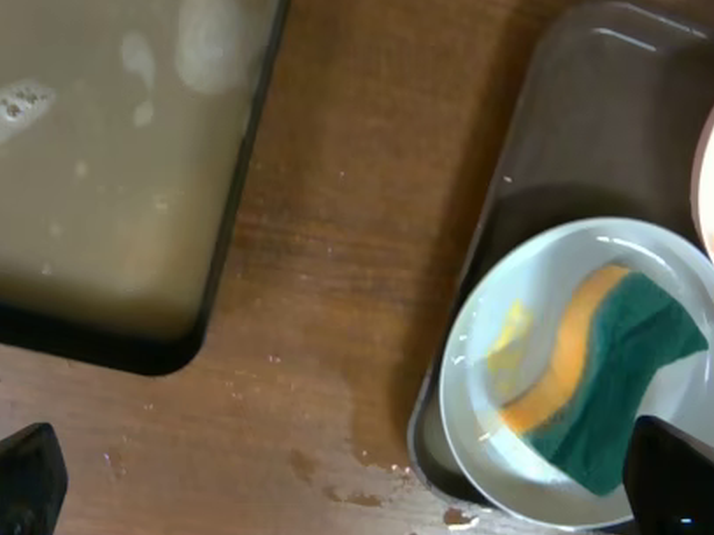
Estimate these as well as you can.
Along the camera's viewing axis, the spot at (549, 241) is 33 centimeters out.
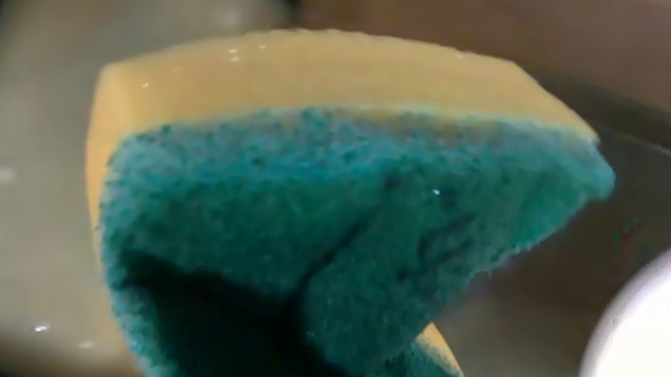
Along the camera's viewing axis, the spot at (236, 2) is 30 centimeters out.
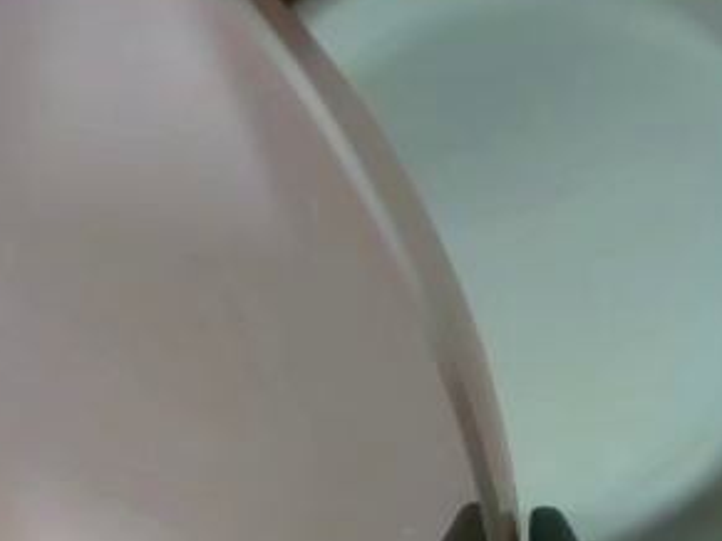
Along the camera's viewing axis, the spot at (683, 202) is 20 centimeters out.
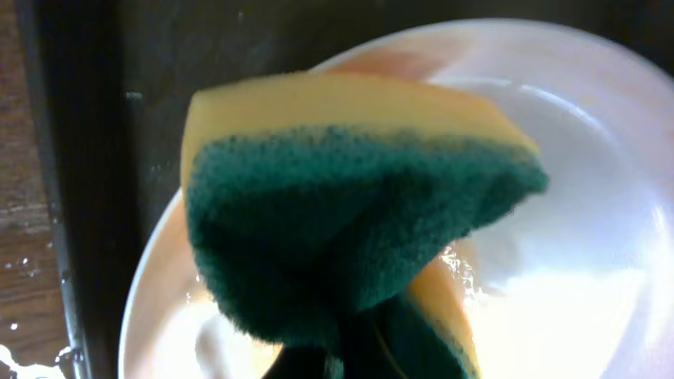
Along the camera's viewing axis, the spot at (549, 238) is 12 centimeters out.
